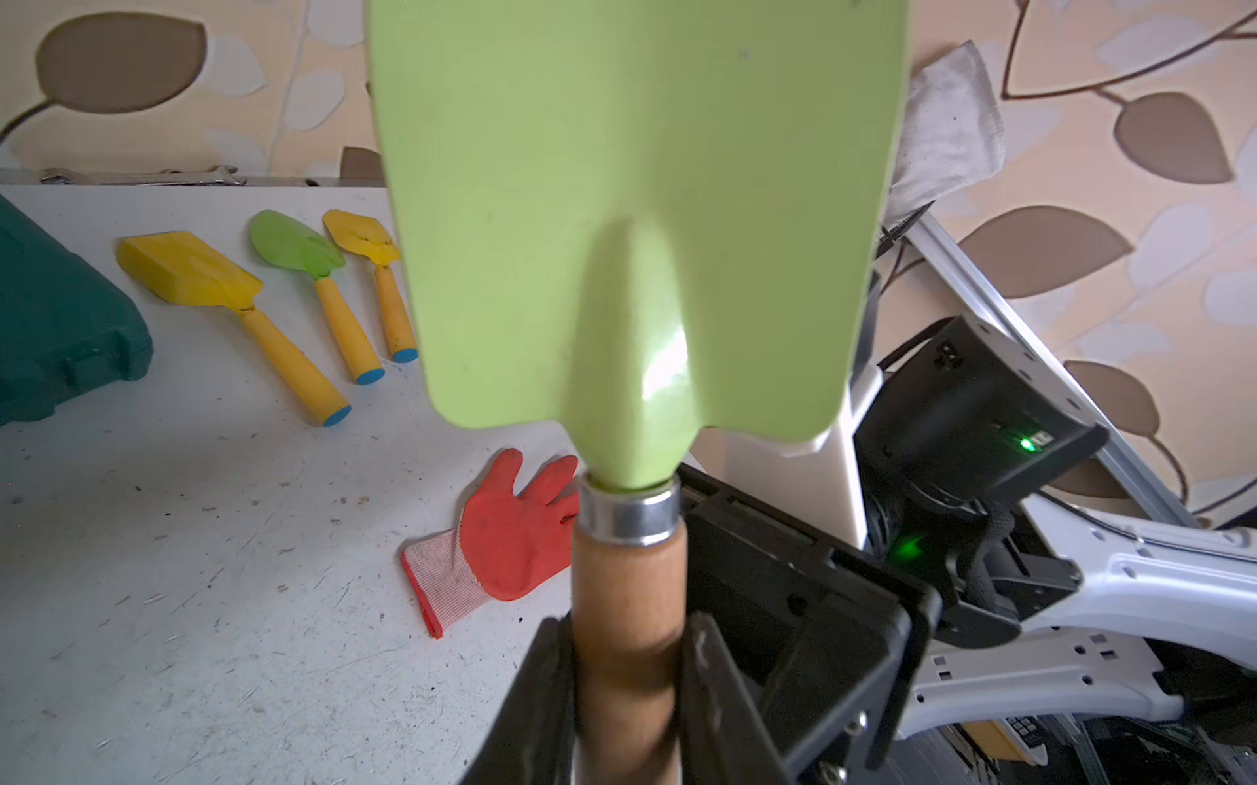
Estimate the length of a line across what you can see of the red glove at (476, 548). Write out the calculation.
True size ~ 16.8 cm
Opposite edges: (415, 590), (562, 490)
Size in the image = sqrt((562 - 415)**2 + (590 - 490)**2) = 178 px
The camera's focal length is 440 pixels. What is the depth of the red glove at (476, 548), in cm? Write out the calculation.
Depth = focal length * true size / size in the image = 440 * 16.8 / 178 = 41.5 cm
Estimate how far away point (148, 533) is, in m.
0.271
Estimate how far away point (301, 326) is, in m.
0.405
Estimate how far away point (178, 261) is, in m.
0.349
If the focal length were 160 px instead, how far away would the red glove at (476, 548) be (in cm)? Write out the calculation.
Depth = focal length * true size / size in the image = 160 * 16.8 / 178 = 15.1 cm
